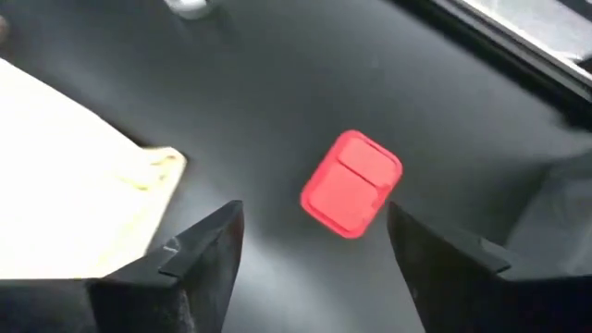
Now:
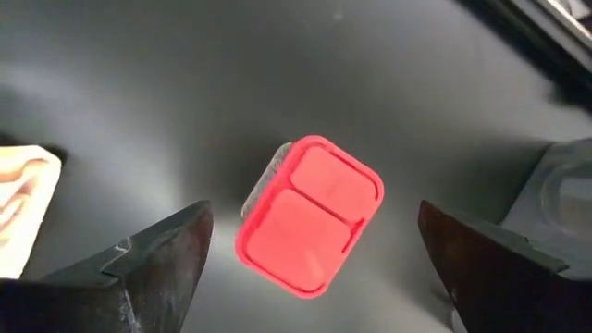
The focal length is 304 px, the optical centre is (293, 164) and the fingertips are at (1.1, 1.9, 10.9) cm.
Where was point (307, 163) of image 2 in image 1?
[349, 147]
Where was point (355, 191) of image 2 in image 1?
[382, 166]
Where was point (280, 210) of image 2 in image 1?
[332, 176]
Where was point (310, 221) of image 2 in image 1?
[351, 184]
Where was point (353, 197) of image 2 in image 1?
[380, 170]
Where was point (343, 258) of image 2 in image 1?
[374, 211]
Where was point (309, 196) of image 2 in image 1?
[351, 168]
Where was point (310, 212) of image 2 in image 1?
[351, 178]
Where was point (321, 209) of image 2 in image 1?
[359, 177]
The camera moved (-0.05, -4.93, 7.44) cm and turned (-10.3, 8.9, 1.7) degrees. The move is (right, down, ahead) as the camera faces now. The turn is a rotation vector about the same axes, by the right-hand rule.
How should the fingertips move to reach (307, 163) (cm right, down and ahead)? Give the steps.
Same point in image 1: (349, 147)
Lens distortion: small
With the camera's turn undone = (349, 147) rotated by (10.3, -8.9, -1.7) degrees = (301, 91)
Disparity in y = 91 − 163 = -72 px
Pixels from centre = 91 − 164 = -73 px
Depth = (focal length × move down − pixels from centre × move ahead) / disparity = (304 × (-4.93) − (-73) × 7.44) / (-72) = (-1498.72 − (-543.12)) / (-72) = -955.6 / (-72) = 13.3 cm
Right of the camera = (x − centre x) × depth / focal length = (307 − 293) × 13.3 / 304 = 0.6 cm
Down from the camera = (y − centre y) × depth / focal length = (163 − 164) × 13.3 / 304 = 0.0 cm
Offset = (right, down, depth) − fingertips = (0.6, 0.0, 13.3) − (1.1, 1.9, 10.9) = (-0.5, -1.9, 2.4) cm
Would the fingertips close on that exact spot? no
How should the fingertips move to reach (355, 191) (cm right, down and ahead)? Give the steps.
Same point in image 1: (382, 166)
Lens distortion: small
With the camera's turn undone = (382, 166) rotated by (10.3, -8.9, -1.7) degrees = (333, 110)
Disparity in y = 110 − 191 = -81 px
Pixels from centre = 110 − 164 = -54 px
Depth = (focal length × move down − pixels from centre × move ahead) / disparity = (304 × (-4.93) − (-54) × 7.44) / (-81) = (-1498.72 − (-401.76)) / (-81) = -1096.96 / (-81) = 13.5 cm
Right of the camera = (x − centre x) × depth / focal length = (355 − 293) × 13.5 / 304 = 2.8 cm
Down from the camera = (y − centre y) × depth / focal length = (191 − 164) × 13.5 / 304 = 1.2 cm
Offset = (right, down, depth) − fingertips = (2.8, 1.2, 13.5) − (1.1, 1.9, 10.9) = (1.7, -0.7, 2.6) cm
Would the fingertips close on that exact spot? no
